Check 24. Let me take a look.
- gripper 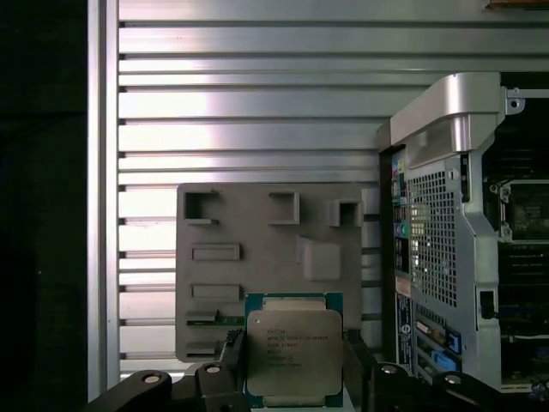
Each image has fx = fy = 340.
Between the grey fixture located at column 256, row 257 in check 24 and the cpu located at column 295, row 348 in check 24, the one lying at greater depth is the grey fixture.
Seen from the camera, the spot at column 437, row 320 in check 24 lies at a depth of 30 cm.
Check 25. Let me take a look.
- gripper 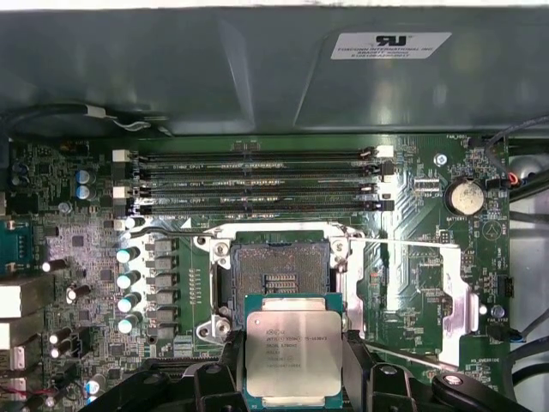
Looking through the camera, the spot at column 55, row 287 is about 20 cm away.
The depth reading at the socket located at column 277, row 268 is 20 cm.
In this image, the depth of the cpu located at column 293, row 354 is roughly 15 cm.
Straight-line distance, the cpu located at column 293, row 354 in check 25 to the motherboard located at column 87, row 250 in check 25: 14 cm.
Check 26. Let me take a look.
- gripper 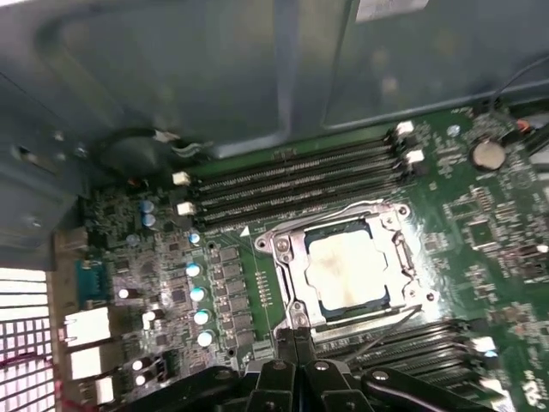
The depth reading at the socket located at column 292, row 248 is 21 cm.
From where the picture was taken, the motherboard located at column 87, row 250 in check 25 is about 20 cm away.
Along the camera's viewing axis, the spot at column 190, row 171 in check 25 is 20 cm out.
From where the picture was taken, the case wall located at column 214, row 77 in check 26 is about 16 cm away.
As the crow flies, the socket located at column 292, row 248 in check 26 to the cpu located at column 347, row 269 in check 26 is 4 cm.
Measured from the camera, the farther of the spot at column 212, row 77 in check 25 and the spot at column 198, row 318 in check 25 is the spot at column 198, row 318 in check 25.
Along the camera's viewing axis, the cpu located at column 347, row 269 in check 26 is 21 cm out.
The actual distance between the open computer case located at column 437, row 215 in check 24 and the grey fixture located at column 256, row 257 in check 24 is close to 20 cm.
